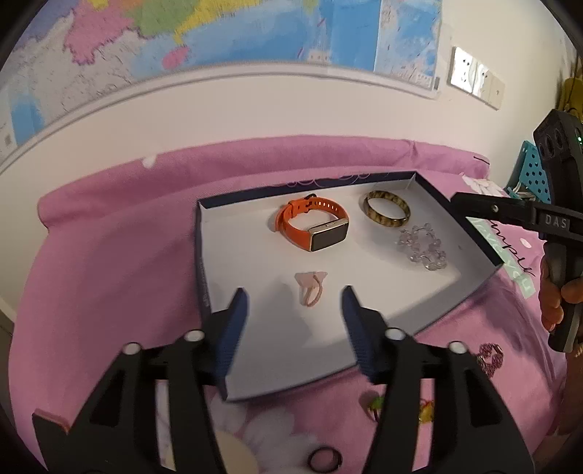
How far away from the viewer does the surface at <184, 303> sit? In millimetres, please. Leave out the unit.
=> 160
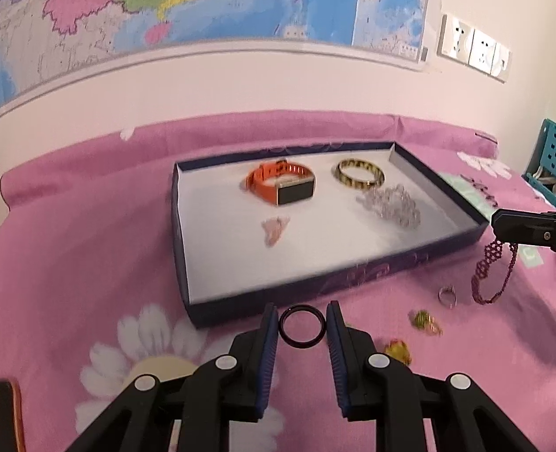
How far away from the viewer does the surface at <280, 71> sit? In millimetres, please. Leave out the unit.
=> 346
